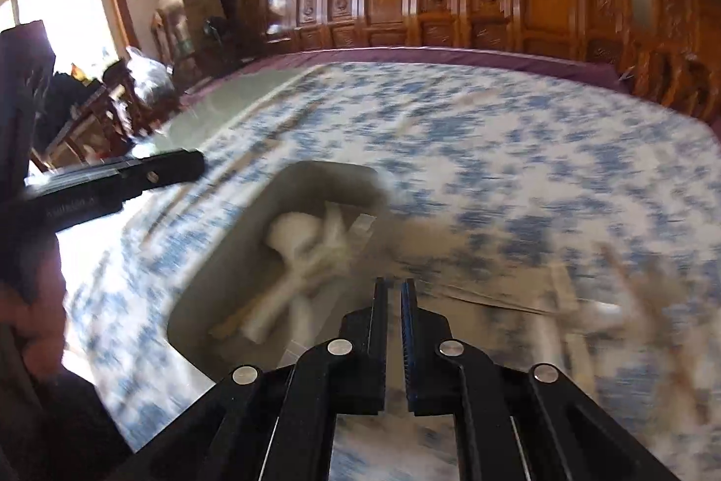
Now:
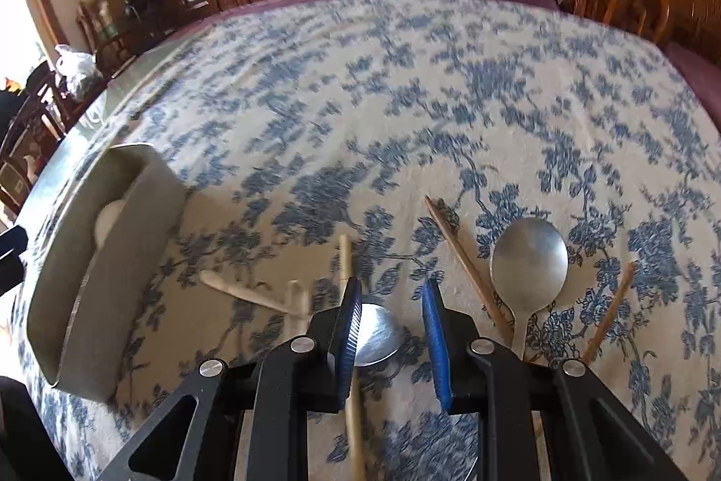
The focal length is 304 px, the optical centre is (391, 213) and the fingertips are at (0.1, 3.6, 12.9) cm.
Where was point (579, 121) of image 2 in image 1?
[665, 194]
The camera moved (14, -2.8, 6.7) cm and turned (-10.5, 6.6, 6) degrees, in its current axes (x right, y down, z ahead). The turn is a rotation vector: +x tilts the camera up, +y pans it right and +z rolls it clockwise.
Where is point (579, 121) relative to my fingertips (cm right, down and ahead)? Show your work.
In image 1: (665, 194)
Lens distortion: too large to triangulate
Estimated depth ≈ 21.7 cm
Right of the camera ≈ 16.2 cm
Down from the camera ≈ -8.0 cm
Offset = (right, down, depth) − fingertips = (16.2, -8.0, 21.7) − (0.1, 3.6, 12.9) = (16.1, -11.6, 8.8) cm
Between the fingers? no
